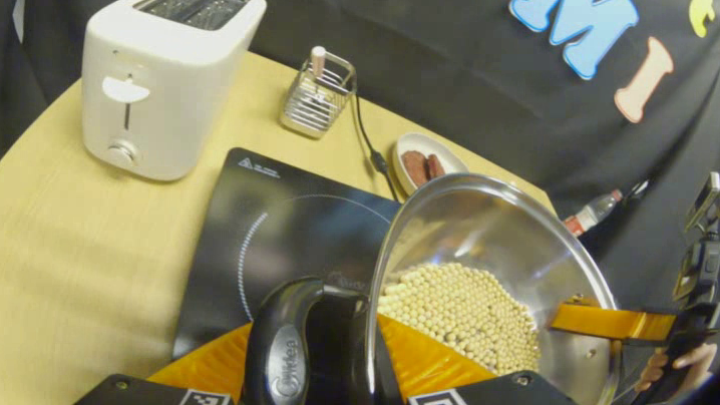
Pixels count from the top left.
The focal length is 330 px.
The offset in depth of the surface at (590,75) relative to the surface at (420,30) is 110 millimetres.
For the surface at (238,90) versus the surface at (534,351), the deeper object is the surface at (238,90).
Of the surface at (147,203) and the surface at (457,79), the camera is farther from the surface at (457,79).
The distance from the surface at (420,30) to the surface at (105,25) is 550 millimetres.
The Euclidean distance from the surface at (457,79) to the surface at (238,90) measures 470 millimetres.
Taking depth into account, the surface at (534,351) and the surface at (590,75) are 813 millimetres apart.
From where the picture was taken, the surface at (105,25) is about 140 millimetres away.
